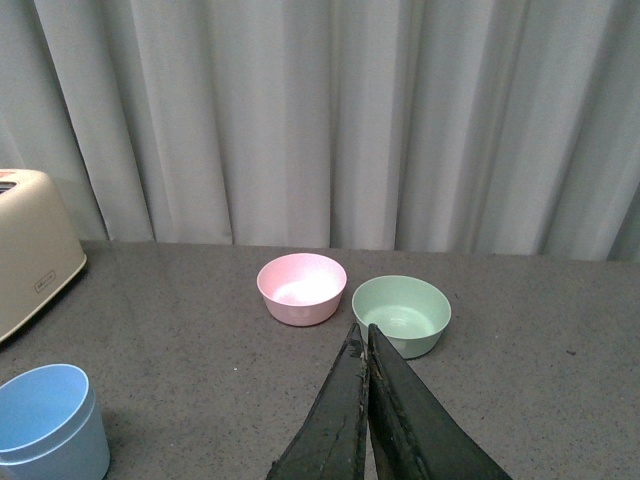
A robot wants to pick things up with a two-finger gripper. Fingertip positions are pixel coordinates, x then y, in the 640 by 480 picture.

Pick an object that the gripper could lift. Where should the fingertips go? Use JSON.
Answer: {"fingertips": [[418, 335], [450, 362]]}

